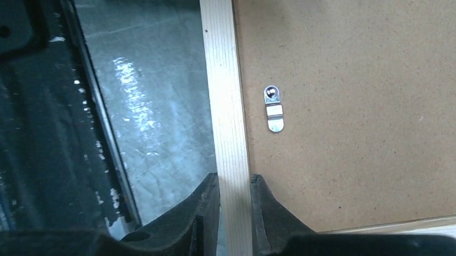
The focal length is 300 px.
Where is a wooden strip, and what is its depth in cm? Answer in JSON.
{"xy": [222, 82], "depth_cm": 15.0}
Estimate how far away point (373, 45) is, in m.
0.17
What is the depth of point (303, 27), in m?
0.17
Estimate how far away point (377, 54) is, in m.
0.17
